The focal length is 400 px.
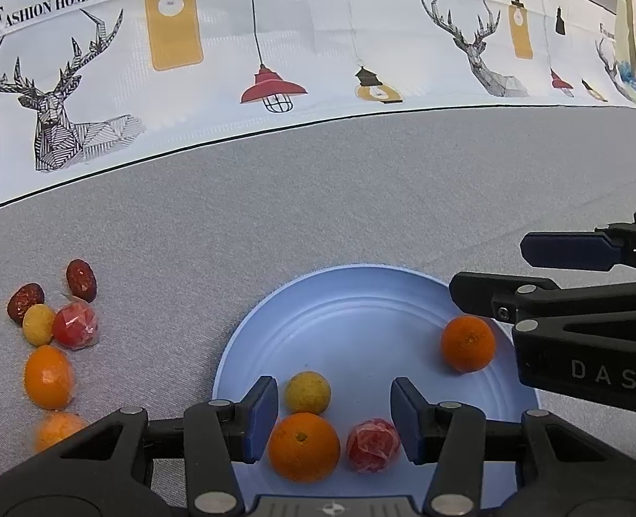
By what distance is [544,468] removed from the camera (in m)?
0.061

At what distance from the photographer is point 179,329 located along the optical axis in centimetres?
25.3

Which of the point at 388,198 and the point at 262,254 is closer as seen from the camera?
the point at 262,254

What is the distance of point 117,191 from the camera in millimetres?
326

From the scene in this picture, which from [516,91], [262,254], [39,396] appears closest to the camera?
[39,396]

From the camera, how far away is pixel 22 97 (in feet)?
1.109

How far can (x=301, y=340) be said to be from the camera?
25.2cm

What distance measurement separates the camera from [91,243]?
0.286 meters

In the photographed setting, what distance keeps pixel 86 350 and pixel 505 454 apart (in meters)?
0.250

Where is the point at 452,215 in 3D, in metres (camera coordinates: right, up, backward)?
(0.125, 0.041, -0.359)

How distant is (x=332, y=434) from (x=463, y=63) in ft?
1.963

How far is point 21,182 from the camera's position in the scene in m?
0.316

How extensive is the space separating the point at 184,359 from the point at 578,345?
220 mm

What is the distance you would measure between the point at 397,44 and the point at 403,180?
0.899 ft

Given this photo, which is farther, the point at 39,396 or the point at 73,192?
the point at 73,192

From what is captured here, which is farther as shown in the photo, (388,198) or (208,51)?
(208,51)

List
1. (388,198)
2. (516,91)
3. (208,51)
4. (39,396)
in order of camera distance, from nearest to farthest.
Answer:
1. (39,396)
2. (388,198)
3. (208,51)
4. (516,91)

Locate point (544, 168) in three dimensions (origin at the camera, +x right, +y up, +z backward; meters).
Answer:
(0.287, 0.121, -0.448)

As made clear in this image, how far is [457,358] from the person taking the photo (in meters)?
0.240

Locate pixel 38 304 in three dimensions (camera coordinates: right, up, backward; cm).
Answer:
(-19.2, -2.7, -22.5)

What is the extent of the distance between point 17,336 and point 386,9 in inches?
22.89

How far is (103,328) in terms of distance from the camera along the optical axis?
0.801ft

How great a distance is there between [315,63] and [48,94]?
326 mm
